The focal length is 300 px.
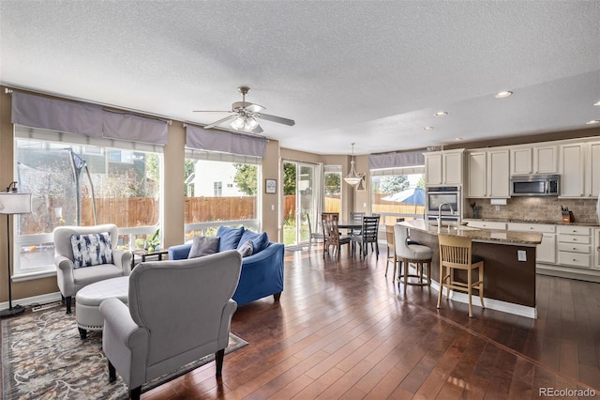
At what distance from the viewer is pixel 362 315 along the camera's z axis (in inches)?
133

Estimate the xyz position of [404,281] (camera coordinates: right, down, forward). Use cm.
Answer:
(155, 121, 440)

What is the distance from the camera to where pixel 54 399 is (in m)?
1.97

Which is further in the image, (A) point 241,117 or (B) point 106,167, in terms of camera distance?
(B) point 106,167

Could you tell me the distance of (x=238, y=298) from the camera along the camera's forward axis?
3.40 metres

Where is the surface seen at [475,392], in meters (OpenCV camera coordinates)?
(1.21, 1.33, 2.04)

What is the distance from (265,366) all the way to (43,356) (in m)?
1.90

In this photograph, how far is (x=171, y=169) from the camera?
196 inches

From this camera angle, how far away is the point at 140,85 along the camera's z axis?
346 cm

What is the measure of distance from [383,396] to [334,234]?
455 cm

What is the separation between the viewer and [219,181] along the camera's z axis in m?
5.90

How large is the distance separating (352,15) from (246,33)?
0.84 metres

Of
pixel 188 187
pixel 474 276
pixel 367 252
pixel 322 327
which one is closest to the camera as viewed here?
pixel 322 327

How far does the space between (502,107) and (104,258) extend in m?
5.79

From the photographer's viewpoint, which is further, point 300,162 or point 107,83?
point 300,162

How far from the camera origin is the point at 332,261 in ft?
19.9

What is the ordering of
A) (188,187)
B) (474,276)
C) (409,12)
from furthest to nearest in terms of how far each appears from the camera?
(188,187), (474,276), (409,12)

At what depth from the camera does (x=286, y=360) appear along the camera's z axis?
2461 millimetres

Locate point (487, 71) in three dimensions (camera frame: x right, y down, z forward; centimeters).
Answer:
(189, -129, 298)

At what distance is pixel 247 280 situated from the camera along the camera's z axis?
3451mm

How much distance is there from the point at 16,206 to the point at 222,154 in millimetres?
3150

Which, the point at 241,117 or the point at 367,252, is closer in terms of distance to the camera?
the point at 241,117

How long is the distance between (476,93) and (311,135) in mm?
3154
